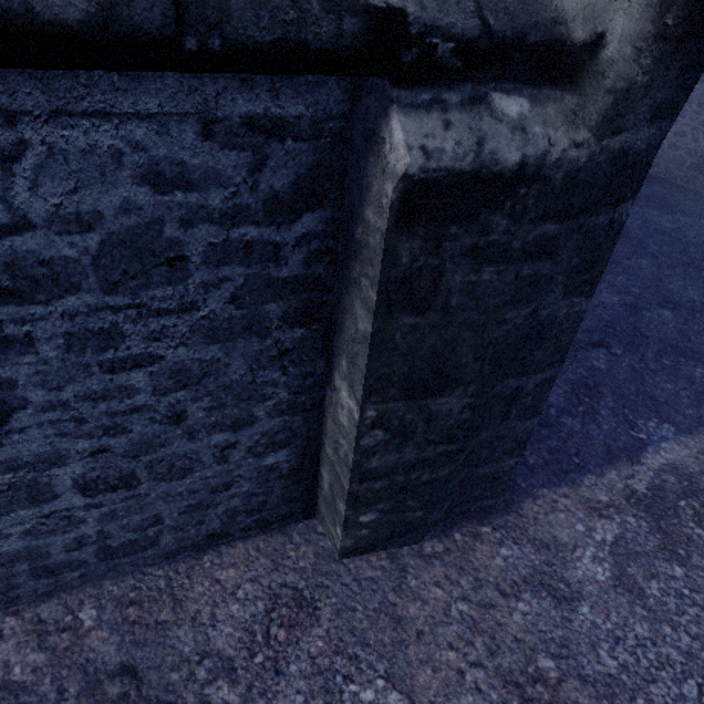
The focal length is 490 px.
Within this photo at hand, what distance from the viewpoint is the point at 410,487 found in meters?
2.88

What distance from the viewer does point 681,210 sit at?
8.97 meters

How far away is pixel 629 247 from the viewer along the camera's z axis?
294 inches

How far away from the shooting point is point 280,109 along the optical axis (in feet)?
5.54

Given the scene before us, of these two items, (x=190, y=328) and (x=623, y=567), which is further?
(x=623, y=567)

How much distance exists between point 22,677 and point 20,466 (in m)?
1.19

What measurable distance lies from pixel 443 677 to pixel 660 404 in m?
3.30

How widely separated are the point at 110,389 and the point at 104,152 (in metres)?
1.03

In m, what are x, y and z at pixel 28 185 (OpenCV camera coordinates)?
(-1.04, -0.54, 1.52)

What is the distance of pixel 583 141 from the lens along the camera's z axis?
1.84m

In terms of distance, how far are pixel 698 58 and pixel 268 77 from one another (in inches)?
61.4

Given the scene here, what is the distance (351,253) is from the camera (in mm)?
2046

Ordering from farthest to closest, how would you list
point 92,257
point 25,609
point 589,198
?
point 25,609 > point 589,198 > point 92,257

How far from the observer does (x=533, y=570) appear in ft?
10.7

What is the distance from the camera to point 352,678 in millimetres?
2676

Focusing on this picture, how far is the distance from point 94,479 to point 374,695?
1.81 meters

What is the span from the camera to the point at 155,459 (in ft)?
8.15

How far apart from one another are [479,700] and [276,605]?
1183 mm

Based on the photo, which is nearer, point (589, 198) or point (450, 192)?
point (450, 192)

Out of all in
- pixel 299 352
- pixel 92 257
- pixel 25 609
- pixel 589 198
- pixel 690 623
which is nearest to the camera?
pixel 92 257

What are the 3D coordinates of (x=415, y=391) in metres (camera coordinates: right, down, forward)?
(0.30, 0.18, 2.37)

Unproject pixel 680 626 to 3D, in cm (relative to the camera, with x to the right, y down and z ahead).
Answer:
(196, 163, 308)

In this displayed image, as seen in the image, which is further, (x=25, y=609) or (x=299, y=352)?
(x=25, y=609)
